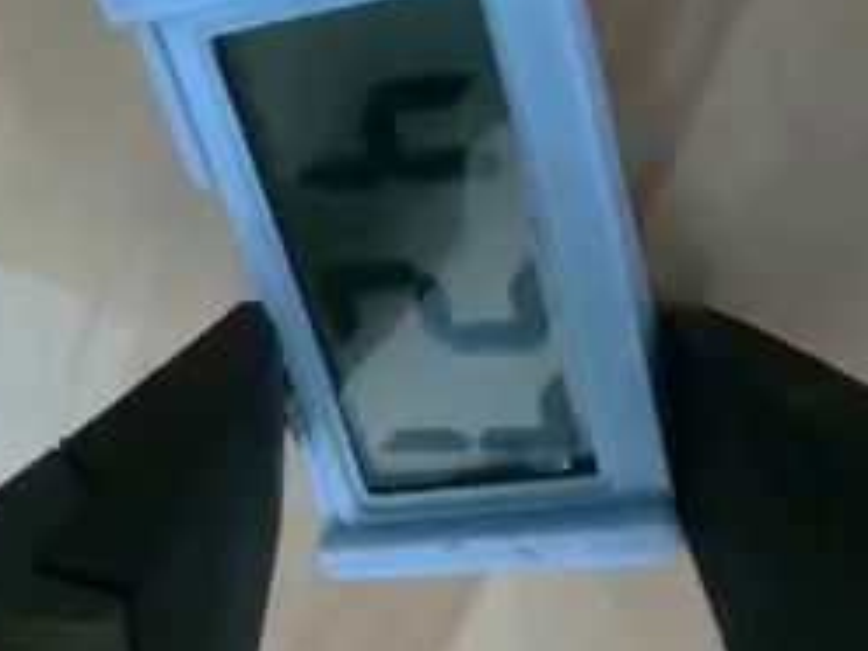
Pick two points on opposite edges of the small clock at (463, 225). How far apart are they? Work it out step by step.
Actual size ≈ 3.2 cm
Edges: (253, 272), (626, 189)
Apparent size = √((626 - 253)² + (272 - 189)²) = 382 px
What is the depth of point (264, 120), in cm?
9.1
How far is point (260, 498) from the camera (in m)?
0.090
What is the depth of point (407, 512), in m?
0.106
